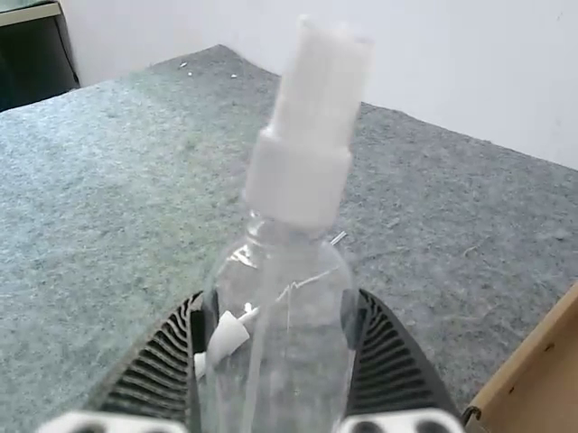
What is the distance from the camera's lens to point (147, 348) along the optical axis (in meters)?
0.09

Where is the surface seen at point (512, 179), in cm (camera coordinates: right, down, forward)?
(23.8, -4.2, 45.2)

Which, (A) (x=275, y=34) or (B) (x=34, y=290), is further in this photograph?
(A) (x=275, y=34)

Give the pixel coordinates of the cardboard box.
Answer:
(542, 380)

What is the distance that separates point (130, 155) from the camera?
18.25 inches

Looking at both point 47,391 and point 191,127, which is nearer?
point 47,391

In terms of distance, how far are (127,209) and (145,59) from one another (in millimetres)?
673

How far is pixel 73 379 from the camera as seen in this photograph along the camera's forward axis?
27.3 centimetres

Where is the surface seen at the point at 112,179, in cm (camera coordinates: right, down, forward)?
(-19.4, -3.9, 43.0)

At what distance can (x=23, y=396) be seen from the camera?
0.26 m

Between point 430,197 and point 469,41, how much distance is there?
21.1 cm

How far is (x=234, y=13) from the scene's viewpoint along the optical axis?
2.249 ft

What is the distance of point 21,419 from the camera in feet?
0.82

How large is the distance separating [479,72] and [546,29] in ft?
0.27

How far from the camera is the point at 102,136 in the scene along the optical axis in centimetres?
50.0

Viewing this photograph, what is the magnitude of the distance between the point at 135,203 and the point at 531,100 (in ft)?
1.50

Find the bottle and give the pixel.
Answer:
(281, 335)

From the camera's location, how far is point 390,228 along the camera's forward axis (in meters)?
0.39

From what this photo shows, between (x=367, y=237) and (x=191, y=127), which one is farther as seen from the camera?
(x=191, y=127)
